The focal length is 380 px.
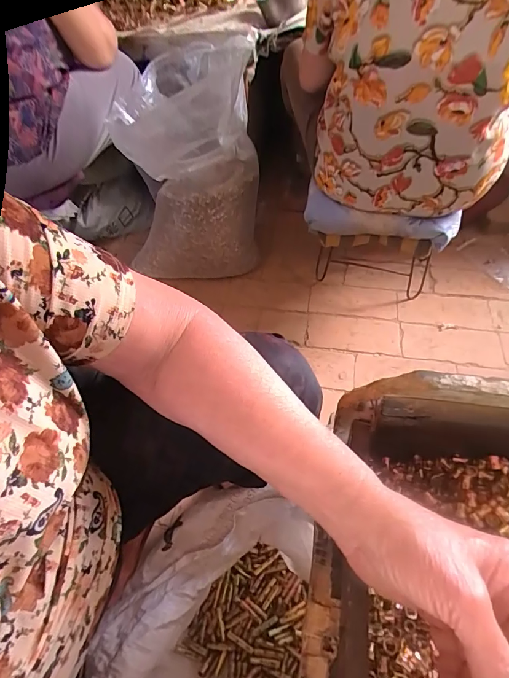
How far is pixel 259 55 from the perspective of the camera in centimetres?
103.5

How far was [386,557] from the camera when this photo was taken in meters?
0.22

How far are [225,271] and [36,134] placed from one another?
0.53 meters

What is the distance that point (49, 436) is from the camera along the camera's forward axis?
279mm

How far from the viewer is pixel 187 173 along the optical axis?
916mm

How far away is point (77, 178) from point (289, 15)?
679 mm

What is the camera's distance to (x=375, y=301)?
3.496 ft

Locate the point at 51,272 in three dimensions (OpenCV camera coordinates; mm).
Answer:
(-137, -45, 256)

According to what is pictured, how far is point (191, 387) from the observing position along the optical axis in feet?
1.02

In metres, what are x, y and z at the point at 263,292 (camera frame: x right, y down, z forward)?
(0.027, -0.143, 1.148)

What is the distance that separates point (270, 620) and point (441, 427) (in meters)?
0.46

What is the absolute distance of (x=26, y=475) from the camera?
0.26 metres

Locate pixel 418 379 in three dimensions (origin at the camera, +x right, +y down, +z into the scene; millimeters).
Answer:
(123, 31, 283)

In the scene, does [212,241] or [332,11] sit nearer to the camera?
[332,11]

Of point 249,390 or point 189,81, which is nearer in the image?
point 249,390

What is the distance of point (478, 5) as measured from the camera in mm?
563

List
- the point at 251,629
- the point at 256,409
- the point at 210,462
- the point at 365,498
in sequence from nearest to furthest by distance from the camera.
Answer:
the point at 365,498 → the point at 256,409 → the point at 210,462 → the point at 251,629

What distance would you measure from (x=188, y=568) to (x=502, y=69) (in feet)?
2.97

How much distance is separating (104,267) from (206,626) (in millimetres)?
563

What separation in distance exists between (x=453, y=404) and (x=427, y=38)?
61.0 cm

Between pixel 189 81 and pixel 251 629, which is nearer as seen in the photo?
pixel 251 629

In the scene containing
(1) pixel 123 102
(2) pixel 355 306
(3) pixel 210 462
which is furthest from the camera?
(2) pixel 355 306

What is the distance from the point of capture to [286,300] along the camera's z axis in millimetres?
1107
